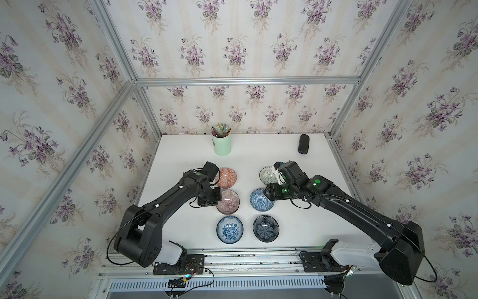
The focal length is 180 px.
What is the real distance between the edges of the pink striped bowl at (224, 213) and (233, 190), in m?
0.114
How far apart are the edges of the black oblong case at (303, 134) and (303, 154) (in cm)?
16.0
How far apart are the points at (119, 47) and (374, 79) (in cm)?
121.9
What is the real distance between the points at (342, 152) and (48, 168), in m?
1.398
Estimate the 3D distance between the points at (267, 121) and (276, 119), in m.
0.065
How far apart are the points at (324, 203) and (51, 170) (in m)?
0.829
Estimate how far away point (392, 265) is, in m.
0.422
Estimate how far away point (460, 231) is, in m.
0.572
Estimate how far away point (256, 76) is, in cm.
98.6
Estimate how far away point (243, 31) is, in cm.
82.3
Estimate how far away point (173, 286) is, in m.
0.724
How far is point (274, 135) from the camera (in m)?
1.260
